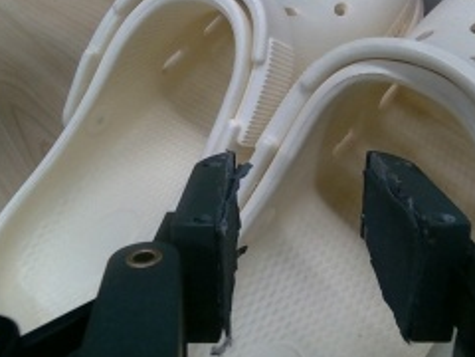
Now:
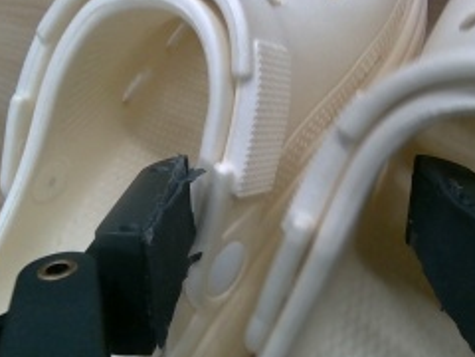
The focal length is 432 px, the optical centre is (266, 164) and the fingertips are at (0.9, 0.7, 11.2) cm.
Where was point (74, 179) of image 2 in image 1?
[116, 122]
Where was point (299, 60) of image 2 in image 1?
[301, 57]
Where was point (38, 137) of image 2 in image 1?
[98, 85]
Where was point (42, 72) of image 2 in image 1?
[111, 35]
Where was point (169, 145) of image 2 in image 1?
[192, 111]
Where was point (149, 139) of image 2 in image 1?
[177, 103]
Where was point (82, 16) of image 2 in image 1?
[150, 0]
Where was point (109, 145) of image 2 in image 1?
[146, 102]
